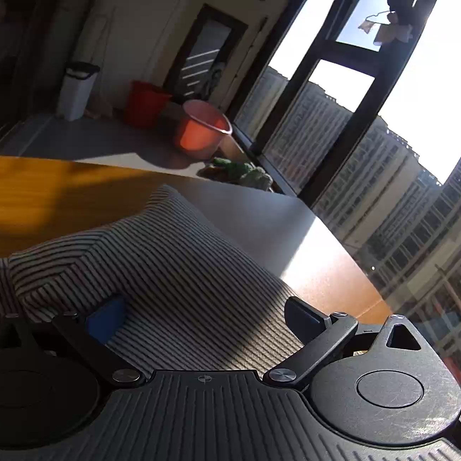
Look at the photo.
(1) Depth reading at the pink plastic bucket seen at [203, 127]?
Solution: Approx. 1.72 m.
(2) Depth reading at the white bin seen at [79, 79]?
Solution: Approx. 1.33 m.
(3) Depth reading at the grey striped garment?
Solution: Approx. 0.16 m.
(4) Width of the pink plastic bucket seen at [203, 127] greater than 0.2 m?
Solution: Yep.
